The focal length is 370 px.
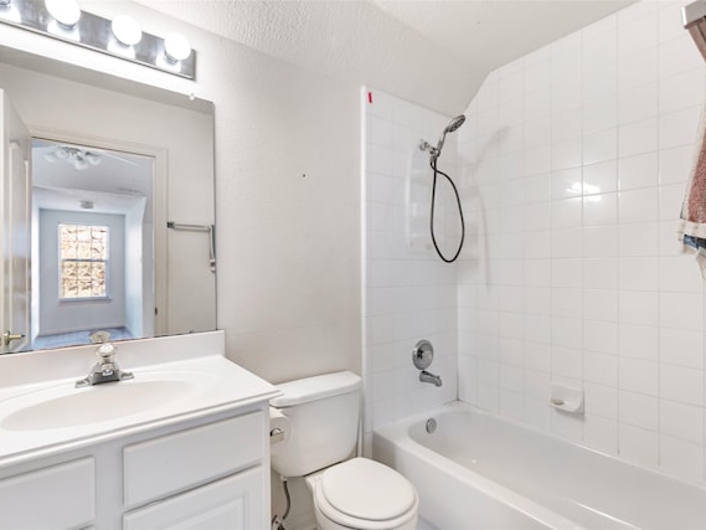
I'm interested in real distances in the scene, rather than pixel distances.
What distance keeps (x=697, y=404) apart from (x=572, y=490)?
660 mm

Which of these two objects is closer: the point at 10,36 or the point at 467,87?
the point at 10,36

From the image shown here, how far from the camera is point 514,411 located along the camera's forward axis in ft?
6.51

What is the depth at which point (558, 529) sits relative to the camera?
113cm

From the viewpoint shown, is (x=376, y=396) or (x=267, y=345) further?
(x=376, y=396)

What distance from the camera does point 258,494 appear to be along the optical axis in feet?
3.36

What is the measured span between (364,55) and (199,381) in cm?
157

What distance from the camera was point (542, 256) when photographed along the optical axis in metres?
1.87

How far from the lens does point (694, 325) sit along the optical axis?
140cm

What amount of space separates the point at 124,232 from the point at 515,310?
1.85 metres

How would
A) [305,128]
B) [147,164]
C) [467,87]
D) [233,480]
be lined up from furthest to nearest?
[467,87] > [305,128] > [147,164] > [233,480]

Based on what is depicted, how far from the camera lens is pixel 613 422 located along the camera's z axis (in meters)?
1.62

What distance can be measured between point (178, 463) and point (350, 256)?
1.15 meters

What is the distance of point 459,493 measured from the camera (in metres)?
1.43

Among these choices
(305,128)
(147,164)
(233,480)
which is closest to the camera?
(233,480)

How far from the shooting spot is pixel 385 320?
6.34ft

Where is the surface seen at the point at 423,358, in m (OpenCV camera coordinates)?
(0.39, 0.51, 2.04)

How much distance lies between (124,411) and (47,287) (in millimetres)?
483

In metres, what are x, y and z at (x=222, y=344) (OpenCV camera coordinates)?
(-0.50, 0.31, 1.46)

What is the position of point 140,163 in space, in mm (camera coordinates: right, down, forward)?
(-763, -367, 1363)

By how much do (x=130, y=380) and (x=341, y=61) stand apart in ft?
5.13

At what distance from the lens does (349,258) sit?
184cm
